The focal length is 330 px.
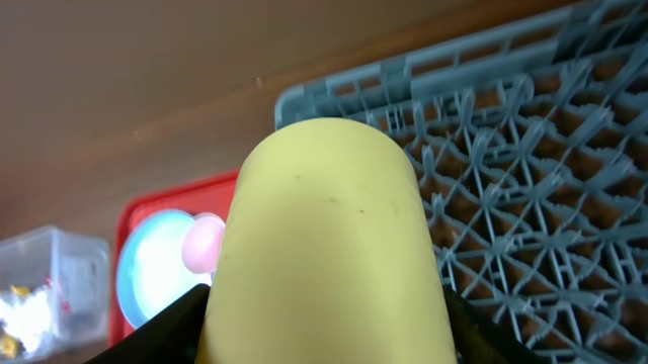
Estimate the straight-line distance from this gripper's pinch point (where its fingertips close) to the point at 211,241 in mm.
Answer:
345

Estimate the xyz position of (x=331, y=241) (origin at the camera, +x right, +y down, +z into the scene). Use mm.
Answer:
(2, 13, 73)

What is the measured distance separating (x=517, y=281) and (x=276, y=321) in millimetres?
359

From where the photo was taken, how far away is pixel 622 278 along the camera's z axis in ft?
1.025

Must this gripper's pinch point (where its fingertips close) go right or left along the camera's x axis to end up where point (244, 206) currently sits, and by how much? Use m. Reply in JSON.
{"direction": "left", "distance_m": 0.020}

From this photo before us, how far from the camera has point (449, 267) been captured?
36.6cm

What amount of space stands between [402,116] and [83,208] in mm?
612

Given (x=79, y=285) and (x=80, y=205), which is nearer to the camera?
(x=79, y=285)

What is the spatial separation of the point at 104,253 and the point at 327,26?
1.713 feet

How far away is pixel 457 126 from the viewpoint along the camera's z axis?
1.344ft

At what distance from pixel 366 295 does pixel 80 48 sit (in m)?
0.549

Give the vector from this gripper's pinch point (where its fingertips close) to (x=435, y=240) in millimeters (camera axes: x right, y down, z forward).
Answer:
(136, 35, 292)

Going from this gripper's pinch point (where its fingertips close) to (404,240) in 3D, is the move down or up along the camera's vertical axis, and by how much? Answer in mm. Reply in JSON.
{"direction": "up", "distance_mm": 20}

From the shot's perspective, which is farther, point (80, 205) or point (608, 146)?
point (80, 205)

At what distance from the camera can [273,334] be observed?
6.3cm

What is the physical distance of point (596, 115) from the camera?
0.322m

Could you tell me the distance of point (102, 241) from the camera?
0.563 metres

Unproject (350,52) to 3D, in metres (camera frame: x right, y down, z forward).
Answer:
(0.047, -0.201, 0.510)

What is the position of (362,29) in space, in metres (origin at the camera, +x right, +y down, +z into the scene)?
(0.062, -0.224, 0.484)

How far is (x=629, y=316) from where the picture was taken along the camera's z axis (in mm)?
304

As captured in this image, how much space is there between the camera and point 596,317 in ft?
1.010

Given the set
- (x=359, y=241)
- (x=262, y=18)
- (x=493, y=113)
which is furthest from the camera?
(x=262, y=18)

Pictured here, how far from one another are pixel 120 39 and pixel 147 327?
0.496 meters

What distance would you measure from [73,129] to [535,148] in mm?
760

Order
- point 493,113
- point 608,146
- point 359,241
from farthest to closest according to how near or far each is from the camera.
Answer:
point 493,113 → point 608,146 → point 359,241

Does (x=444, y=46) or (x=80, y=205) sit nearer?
(x=444, y=46)

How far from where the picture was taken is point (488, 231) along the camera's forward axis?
364mm
